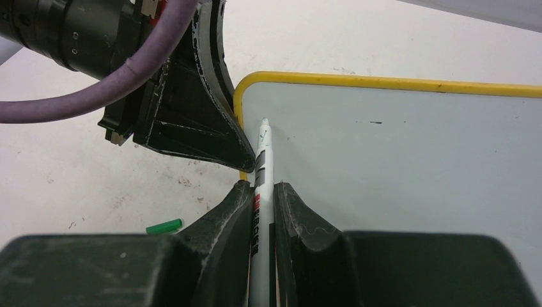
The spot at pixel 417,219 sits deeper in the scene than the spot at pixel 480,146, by 4.2 cm.
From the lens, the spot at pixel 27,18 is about 14.6 cm away.
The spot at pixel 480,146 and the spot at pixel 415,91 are 5.9 cm apart.
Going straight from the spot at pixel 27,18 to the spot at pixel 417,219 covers 28.5 cm.
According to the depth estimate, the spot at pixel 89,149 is 40.9 cm from the camera.
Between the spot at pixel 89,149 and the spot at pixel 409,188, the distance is 42.5 cm.
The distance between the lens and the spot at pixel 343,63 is 44.8 cm.
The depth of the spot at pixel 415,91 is 16.5 cm.
